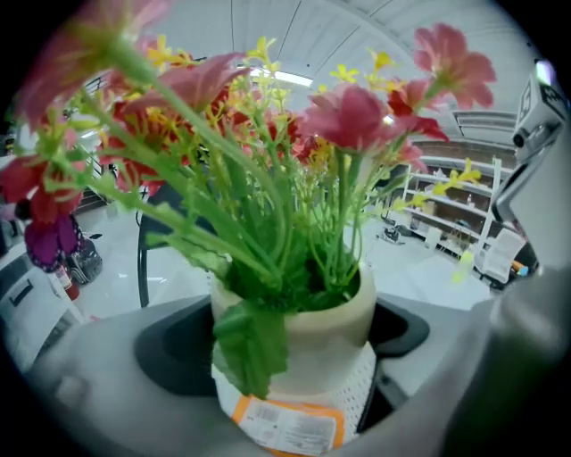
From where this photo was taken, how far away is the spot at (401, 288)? Depth: 97.3cm.
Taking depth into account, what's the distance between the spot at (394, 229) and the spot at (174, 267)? They're about 333.9cm apart.
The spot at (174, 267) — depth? It's 95.4cm away.
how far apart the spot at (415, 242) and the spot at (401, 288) The distance is about 198.7cm.
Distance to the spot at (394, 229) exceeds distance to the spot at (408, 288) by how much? It's 127.7cm deeper.
